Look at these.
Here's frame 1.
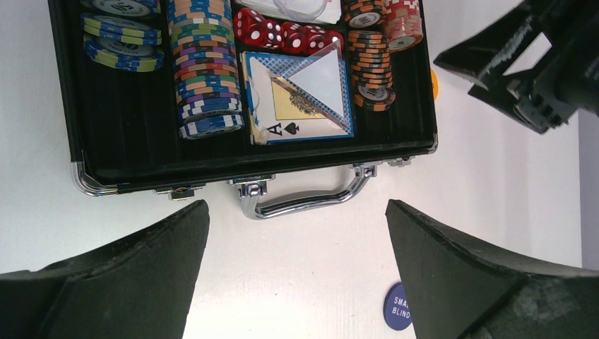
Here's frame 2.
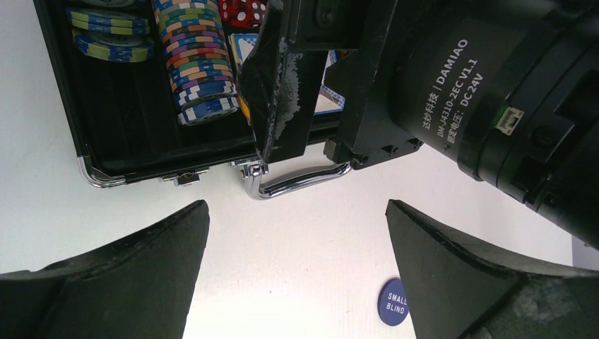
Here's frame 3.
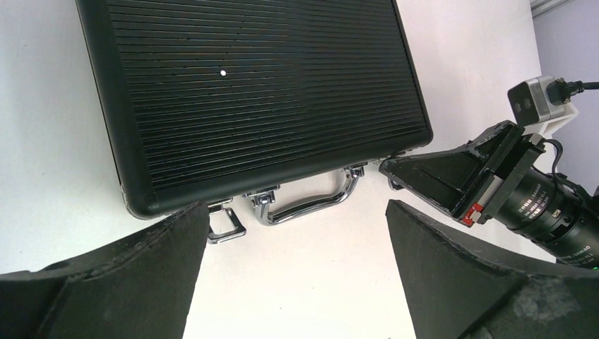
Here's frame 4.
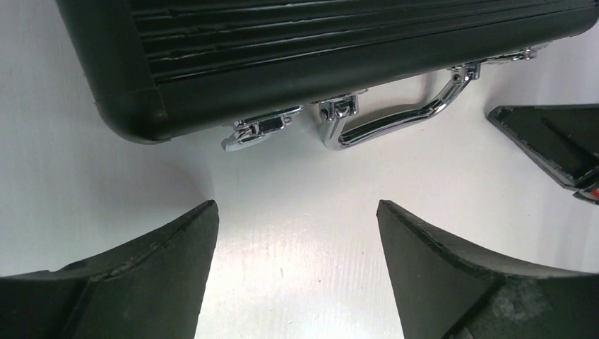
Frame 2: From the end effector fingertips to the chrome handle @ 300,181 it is 0.113 meters.
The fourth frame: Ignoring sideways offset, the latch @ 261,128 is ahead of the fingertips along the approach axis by 0.008 meters.
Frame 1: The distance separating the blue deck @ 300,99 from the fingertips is 0.106 meters.
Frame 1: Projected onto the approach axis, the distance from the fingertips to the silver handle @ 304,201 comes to 0.061 meters.
